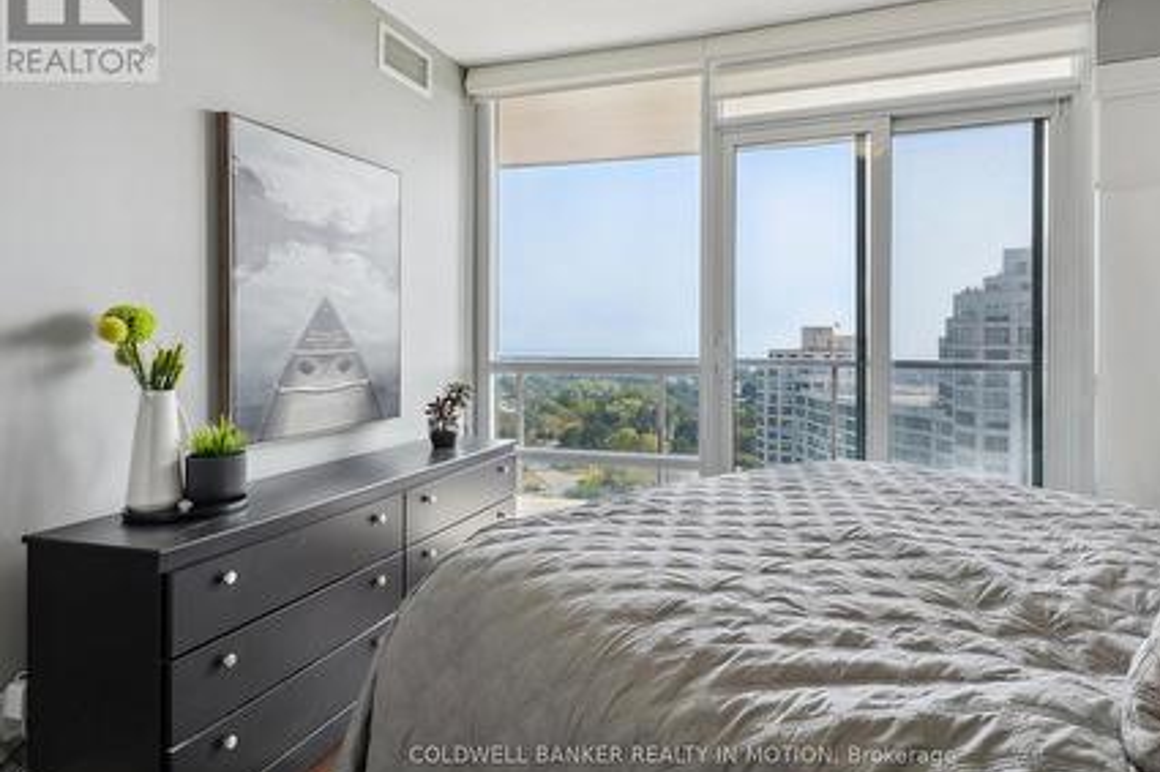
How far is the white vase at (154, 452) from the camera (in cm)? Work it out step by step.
Edges: (163, 390), (151, 515)
Real span ≈ 32.4 cm
Span in pixels = √((163 − 151)² + (515 − 390)²) = 126 px
Focal length ≈ 680 px
Distance = focal length × real span / span in pixels = 680 × 32.4 / 126 = 174.9 cm
